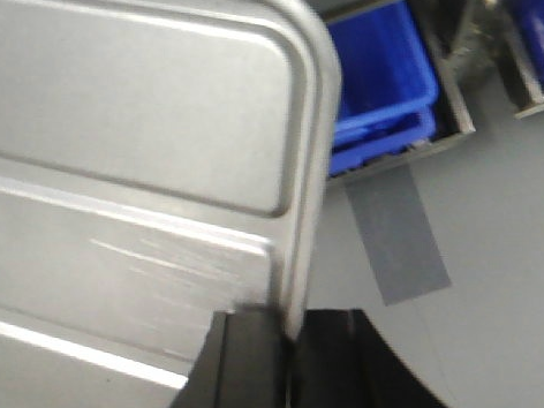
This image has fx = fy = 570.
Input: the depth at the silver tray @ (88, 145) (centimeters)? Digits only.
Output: 12.7
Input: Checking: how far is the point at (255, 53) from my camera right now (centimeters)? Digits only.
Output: 11.4
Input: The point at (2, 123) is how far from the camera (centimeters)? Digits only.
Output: 13.4
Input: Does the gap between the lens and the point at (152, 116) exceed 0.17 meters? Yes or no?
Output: No
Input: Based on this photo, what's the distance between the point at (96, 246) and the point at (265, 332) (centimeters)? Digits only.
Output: 5.4
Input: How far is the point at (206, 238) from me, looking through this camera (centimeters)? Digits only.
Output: 12.8
